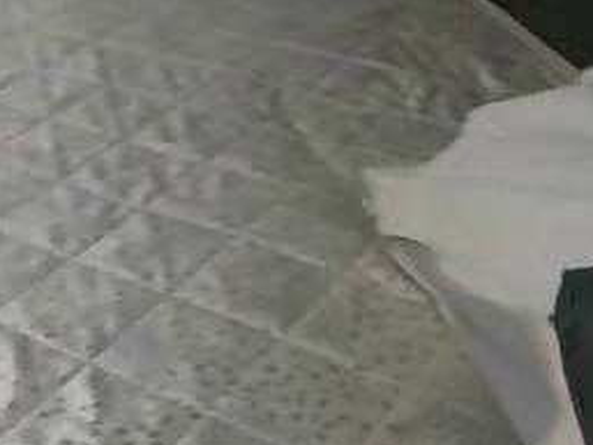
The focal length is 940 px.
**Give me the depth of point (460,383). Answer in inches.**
Roughly 26.2 in from the viewpoint.

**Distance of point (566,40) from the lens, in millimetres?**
1078 mm.

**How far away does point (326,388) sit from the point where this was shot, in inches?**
Close to 25.7 in.

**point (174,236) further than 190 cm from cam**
No

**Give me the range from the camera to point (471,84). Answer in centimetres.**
I'd estimate 104.2 cm.

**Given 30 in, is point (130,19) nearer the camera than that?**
No

